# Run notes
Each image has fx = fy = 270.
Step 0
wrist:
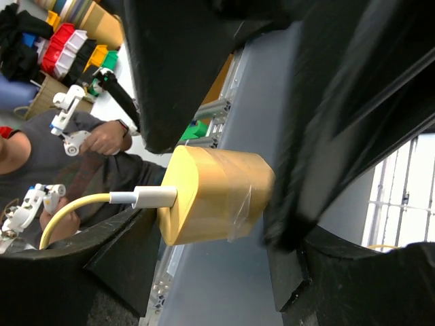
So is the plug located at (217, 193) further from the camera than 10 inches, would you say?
no

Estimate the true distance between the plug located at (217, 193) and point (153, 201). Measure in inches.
roughly 1.0 inches

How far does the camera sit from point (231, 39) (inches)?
roughly 5.1 inches

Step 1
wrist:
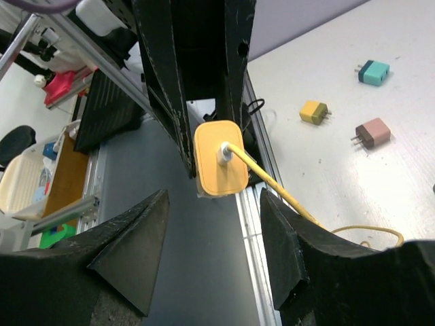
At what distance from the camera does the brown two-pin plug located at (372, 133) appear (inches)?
roughly 18.8 inches

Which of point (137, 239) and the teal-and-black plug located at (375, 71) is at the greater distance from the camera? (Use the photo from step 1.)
the teal-and-black plug located at (375, 71)

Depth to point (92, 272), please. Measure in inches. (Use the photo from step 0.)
roughly 2.7 inches

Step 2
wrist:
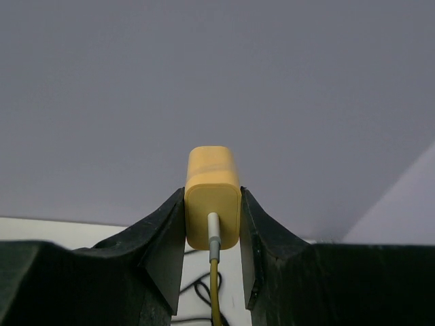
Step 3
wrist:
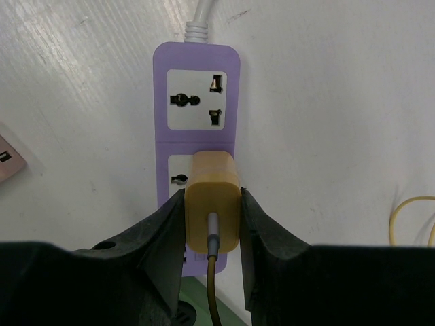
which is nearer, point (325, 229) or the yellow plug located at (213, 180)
the yellow plug located at (213, 180)

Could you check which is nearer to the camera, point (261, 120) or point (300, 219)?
point (261, 120)

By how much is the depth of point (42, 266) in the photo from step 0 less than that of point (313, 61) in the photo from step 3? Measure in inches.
5.3 inches

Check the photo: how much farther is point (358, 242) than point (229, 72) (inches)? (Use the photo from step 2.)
roughly 11.7 inches

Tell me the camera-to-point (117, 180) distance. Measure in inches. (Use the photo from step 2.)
roughly 21.8 inches

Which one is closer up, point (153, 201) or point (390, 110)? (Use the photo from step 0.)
point (390, 110)

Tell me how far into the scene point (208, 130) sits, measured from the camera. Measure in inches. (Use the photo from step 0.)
roughly 31.5 inches

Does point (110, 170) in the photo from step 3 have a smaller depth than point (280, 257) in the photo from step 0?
no

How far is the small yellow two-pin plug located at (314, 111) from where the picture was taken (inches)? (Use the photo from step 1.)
roughly 21.9 inches

